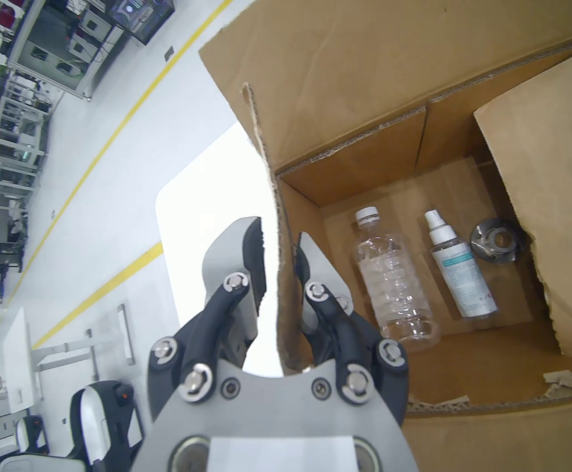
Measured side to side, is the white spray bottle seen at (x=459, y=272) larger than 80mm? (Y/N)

N.

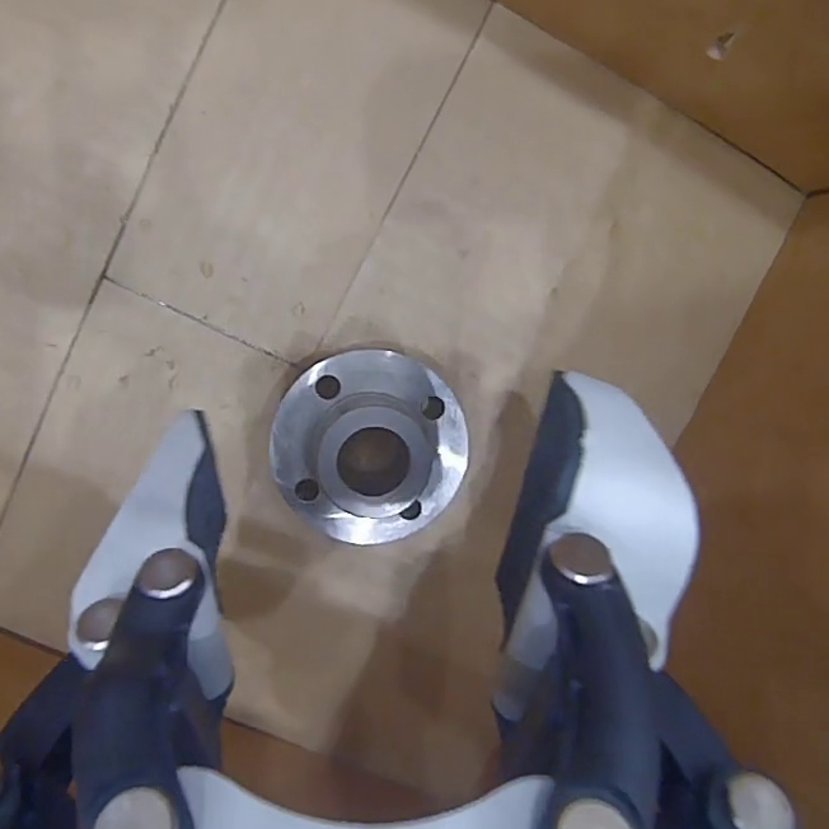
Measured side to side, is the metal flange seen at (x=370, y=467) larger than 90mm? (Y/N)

N.

